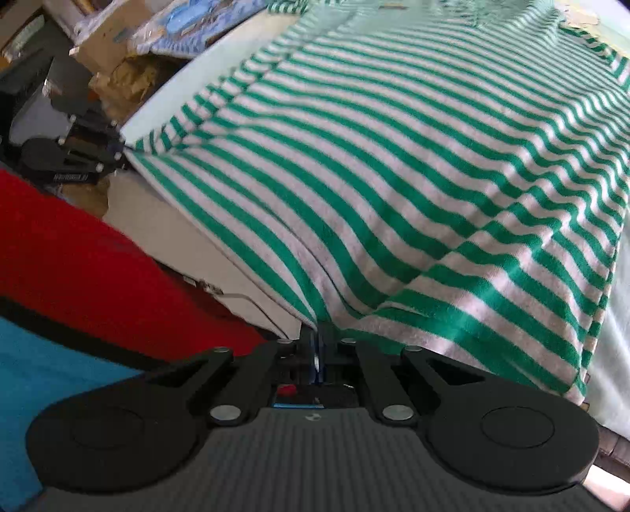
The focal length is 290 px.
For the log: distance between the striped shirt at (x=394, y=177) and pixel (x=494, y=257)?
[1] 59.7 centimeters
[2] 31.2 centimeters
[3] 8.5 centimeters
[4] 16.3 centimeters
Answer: [3] 8.5 centimeters
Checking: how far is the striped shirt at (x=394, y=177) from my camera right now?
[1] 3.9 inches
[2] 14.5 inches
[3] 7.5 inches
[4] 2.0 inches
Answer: [3] 7.5 inches
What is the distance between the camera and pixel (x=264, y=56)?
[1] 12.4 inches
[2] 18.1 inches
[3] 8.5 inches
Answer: [1] 12.4 inches
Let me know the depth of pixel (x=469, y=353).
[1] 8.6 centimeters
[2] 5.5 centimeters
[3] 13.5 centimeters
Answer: [3] 13.5 centimeters
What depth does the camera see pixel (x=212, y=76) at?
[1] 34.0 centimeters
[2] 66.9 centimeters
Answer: [1] 34.0 centimeters
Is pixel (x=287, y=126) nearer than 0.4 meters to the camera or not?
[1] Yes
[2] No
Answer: [1] Yes
